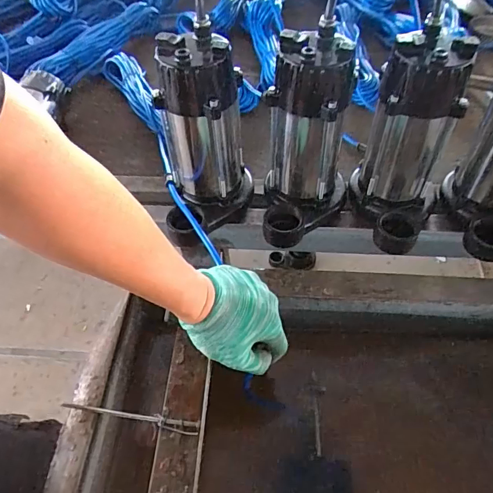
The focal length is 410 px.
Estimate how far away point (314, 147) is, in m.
0.472
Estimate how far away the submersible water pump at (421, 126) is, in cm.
52.5
